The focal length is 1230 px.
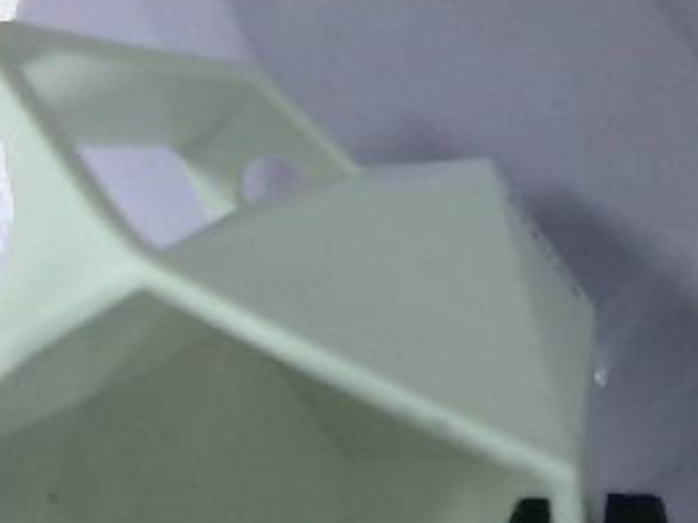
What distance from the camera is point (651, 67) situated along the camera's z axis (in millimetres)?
218

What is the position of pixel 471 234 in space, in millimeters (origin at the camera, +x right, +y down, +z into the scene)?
(19, -4, 187)

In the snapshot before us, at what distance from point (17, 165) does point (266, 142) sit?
0.07 meters

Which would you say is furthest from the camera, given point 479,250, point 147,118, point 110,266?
point 147,118

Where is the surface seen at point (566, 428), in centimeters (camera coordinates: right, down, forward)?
(2.5, 1.9, 14.1)

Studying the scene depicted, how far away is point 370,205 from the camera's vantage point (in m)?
0.18

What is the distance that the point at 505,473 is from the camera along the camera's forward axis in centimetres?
21.1

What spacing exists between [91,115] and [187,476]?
5.8 centimetres

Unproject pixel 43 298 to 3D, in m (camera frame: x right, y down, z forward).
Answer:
(-0.034, 0.004, 0.145)

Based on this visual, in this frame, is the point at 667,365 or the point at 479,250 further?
the point at 667,365

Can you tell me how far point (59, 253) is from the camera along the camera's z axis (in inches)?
5.67

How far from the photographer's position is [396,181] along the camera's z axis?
20.4 cm

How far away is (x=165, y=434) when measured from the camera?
0.650 feet

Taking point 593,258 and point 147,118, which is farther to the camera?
point 593,258

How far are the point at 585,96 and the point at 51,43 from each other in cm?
9.6

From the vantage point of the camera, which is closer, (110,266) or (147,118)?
(110,266)

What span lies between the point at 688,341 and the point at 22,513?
0.12 metres

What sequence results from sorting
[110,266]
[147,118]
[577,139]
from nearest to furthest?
1. [110,266]
2. [147,118]
3. [577,139]

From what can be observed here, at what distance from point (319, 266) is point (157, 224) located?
9.6 centimetres

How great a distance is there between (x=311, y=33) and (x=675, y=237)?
79 millimetres

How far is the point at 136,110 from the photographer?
0.20m

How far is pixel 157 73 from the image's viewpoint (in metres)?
0.20

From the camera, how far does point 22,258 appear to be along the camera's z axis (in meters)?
0.15
